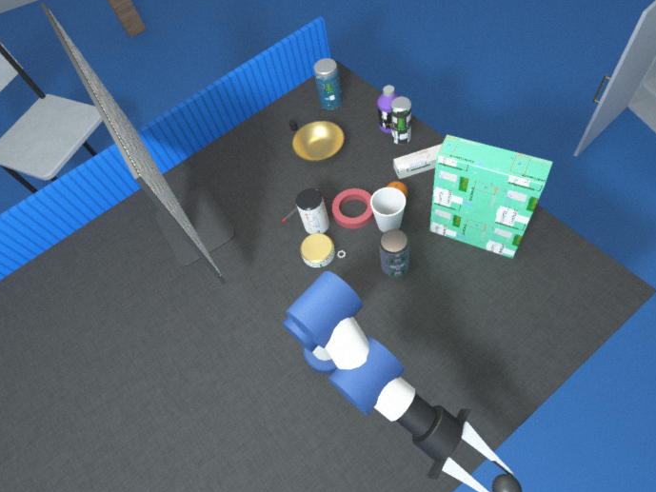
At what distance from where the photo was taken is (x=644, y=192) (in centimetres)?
201.8

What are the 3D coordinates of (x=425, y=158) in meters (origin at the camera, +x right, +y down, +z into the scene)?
(0.261, -0.236, 1.203)

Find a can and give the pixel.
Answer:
(394, 252)

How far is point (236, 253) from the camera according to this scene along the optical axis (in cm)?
118.6

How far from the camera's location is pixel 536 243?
42.18 inches

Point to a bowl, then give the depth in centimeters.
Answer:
[318, 141], 133.6 centimeters

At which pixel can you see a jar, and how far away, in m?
(328, 84), 1.309 m

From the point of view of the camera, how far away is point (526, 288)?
1.018 meters

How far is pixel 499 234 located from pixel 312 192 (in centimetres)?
44.6

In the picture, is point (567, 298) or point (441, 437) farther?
point (567, 298)

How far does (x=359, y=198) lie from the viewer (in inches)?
47.50

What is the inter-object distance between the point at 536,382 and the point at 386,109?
0.785m

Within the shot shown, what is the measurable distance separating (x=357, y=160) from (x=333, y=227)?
0.233 m

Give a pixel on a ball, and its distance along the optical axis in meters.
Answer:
(506, 489), 0.650 meters

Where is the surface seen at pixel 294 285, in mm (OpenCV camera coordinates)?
(-83, 97, 1113)

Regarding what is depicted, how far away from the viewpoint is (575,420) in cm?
160.2

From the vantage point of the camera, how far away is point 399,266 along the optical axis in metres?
1.035

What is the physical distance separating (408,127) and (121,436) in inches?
40.99

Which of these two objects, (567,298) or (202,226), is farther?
(202,226)

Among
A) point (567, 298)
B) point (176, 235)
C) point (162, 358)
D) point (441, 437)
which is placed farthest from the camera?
point (176, 235)

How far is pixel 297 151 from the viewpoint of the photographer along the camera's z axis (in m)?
1.291
